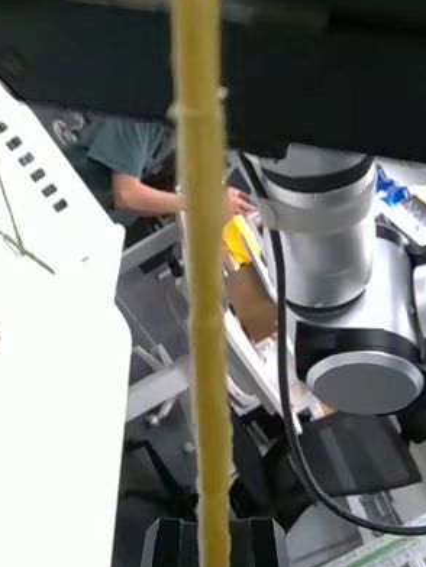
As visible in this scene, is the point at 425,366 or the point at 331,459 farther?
the point at 331,459

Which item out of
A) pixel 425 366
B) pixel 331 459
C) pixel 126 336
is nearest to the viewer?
pixel 425 366

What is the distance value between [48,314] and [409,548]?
2444 mm

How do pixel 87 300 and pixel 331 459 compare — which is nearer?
pixel 87 300

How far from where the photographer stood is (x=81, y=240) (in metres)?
0.80

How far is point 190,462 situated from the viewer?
3136mm

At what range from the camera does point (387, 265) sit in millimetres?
408

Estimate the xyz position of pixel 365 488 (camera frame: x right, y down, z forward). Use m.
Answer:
(0.581, 0.780, 2.179)

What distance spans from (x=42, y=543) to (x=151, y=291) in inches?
146.88

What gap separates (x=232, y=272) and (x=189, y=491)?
49.00 inches

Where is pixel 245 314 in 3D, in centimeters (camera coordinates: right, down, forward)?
(9.6, 9.1, 167.9)

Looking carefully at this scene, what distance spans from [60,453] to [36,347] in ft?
0.42

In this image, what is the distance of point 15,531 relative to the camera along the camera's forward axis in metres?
0.47

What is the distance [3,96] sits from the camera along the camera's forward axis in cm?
72.2

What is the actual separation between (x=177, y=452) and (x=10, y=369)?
2.57 m

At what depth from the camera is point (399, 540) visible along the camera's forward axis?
8.627 feet

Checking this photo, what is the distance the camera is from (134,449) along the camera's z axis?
2522 millimetres

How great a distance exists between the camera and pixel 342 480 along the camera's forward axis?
2.23 m

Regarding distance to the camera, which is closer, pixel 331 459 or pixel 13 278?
pixel 13 278

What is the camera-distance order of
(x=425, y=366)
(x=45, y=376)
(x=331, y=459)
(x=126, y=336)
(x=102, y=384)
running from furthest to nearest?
(x=331, y=459) > (x=126, y=336) > (x=102, y=384) > (x=45, y=376) > (x=425, y=366)

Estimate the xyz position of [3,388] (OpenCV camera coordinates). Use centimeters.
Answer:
(-20.4, 10.2, 55.8)

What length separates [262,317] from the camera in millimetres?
1683

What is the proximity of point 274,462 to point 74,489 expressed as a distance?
1.82 meters
